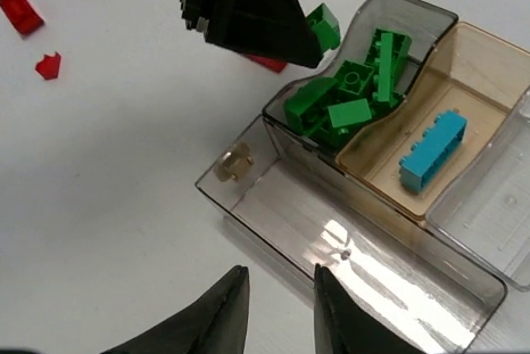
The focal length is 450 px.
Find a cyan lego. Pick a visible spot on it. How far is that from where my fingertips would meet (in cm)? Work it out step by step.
Where the fingertips would meet: pixel (280, 277), depth ≈ 14.9 cm
Cyan lego: pixel (431, 151), depth ≈ 35.3 cm
Ahead = object depth - fingertip depth = 35.3 - 14.9 = 20.4 cm
Right of the fingertips ≈ 11.1 cm
Down from the fingertips ≈ -7.6 cm
Distance = √(ahead² + right² + down²) = √(20.4² + 11.1² + (-7.6)²) = 24.4 cm
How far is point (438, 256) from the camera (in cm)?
33.8
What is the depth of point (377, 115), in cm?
37.1
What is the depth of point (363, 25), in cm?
39.2
